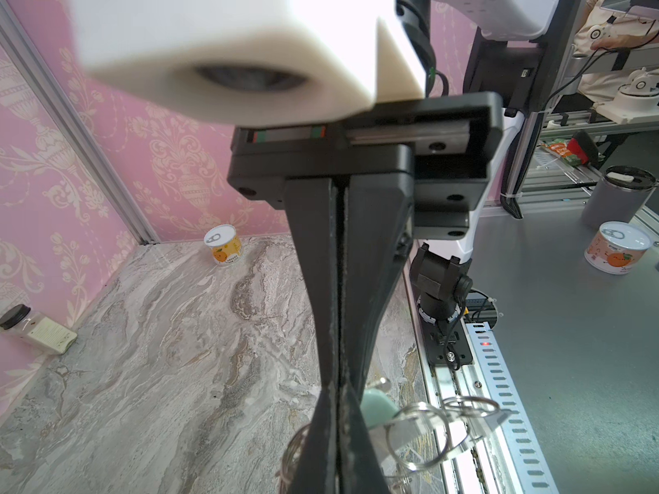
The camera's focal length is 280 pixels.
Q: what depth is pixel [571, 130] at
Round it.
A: Roughly 88 cm
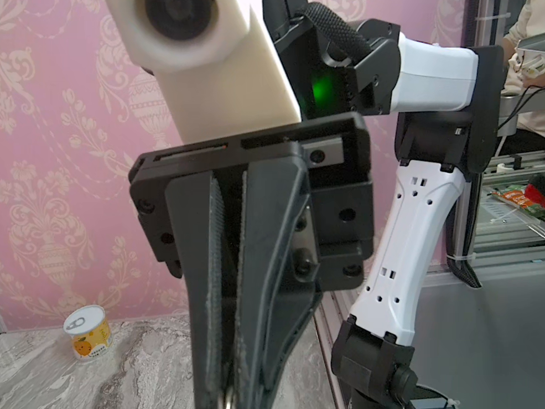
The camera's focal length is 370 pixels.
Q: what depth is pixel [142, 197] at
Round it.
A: Roughly 15 cm
